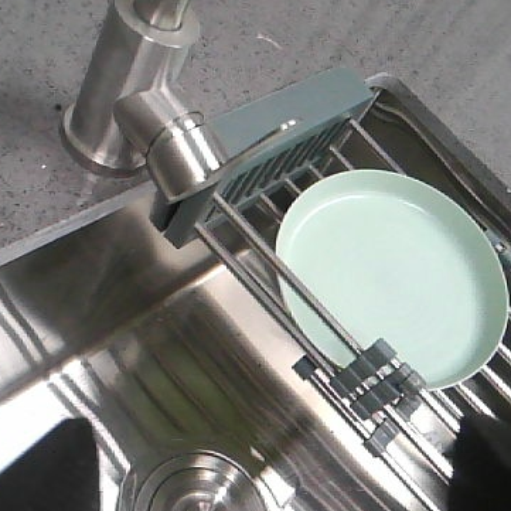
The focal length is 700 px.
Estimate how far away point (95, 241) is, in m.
0.406
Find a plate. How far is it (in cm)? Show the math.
Location: (395, 280)
Edges: (318, 183), (490, 355)
Span in the image = √((490 − 318)² + (355 − 183)²) = 243 px
Actual span ≈ 18.4 cm
Depth = focal length × actual span ÷ span in the image = 700 × 18.4 ÷ 243 = 53.0 cm
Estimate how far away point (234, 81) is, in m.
0.514
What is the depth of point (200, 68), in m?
0.504
